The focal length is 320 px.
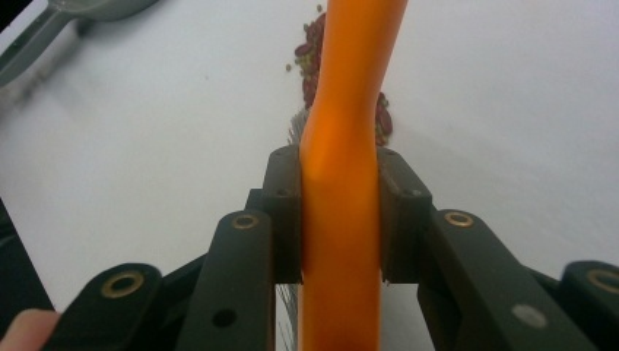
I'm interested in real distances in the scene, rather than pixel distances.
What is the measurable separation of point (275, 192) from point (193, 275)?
26 mm

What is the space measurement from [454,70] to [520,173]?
2.95 inches

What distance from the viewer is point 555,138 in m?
0.167

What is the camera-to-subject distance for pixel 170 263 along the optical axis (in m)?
0.216

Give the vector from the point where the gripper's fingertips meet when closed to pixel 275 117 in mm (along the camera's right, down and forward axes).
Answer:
(-33, -48, 119)

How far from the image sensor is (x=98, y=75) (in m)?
0.323

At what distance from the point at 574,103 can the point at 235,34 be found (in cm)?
24.9

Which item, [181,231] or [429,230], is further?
[181,231]

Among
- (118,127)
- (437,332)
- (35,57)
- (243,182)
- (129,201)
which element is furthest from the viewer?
(35,57)

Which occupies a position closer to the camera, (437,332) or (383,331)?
(437,332)

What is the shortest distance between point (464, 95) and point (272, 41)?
15.5 centimetres

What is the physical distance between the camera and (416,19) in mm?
222

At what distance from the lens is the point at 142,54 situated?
0.311 meters

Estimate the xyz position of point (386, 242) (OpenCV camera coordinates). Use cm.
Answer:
(2.0, 1.7, 8.3)

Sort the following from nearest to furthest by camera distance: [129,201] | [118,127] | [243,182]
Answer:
[243,182] → [129,201] → [118,127]

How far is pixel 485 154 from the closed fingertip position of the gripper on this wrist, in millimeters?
111

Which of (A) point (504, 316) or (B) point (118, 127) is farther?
(B) point (118, 127)

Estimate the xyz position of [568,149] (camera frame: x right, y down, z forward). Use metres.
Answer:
(0.134, -0.013, 0.163)

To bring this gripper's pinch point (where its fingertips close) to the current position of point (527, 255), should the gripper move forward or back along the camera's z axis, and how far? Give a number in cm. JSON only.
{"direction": "forward", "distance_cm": 4.1}

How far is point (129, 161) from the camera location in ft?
0.868

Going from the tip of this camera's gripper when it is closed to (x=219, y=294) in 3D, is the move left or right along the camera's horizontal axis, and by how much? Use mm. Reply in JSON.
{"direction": "left", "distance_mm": 24}

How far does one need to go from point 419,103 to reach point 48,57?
416 millimetres

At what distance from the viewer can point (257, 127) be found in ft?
0.766

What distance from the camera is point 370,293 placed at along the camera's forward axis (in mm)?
85

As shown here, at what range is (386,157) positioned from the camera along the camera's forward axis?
9.8 cm

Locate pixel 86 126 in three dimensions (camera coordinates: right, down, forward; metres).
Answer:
(-0.211, -0.046, 0.300)

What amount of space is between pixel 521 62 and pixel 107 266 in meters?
0.310
